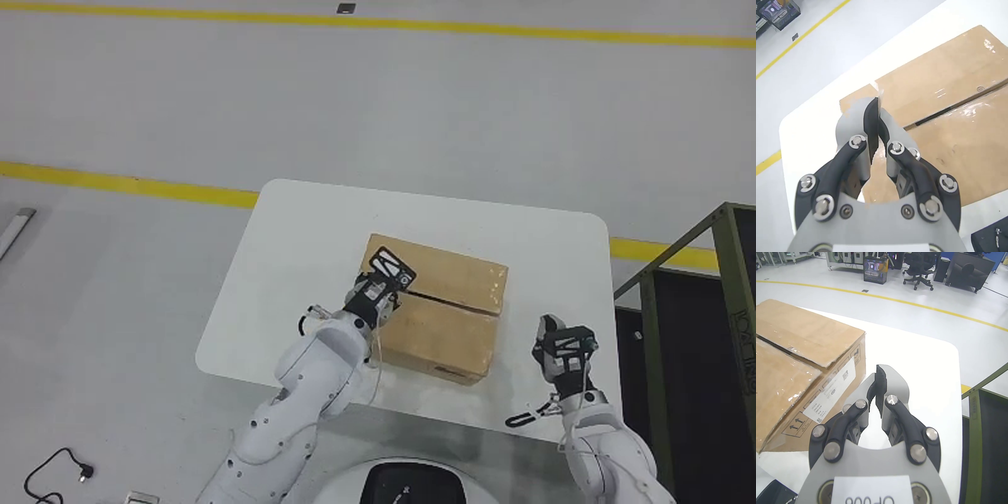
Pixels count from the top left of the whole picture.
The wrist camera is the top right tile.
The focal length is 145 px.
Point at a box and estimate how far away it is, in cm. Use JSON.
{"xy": [963, 118], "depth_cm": 21.4}
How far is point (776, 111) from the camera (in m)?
1.658
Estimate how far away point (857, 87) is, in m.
0.521
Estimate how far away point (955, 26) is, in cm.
45.2
